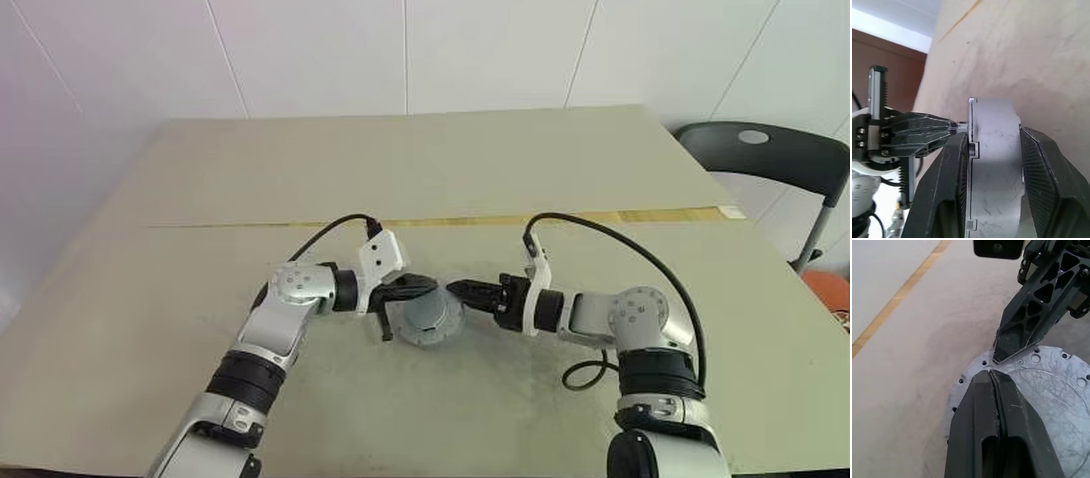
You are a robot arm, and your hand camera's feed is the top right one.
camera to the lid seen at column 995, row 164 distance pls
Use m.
Looks like 0.089 metres.
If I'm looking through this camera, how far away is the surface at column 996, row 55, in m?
It's about 0.192 metres away.
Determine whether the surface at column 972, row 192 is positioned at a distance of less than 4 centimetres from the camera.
no
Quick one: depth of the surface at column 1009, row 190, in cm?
9.0 centimetres, roughly.
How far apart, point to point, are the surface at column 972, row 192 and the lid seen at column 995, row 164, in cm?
1.6 centimetres
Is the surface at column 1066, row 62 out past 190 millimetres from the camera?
no
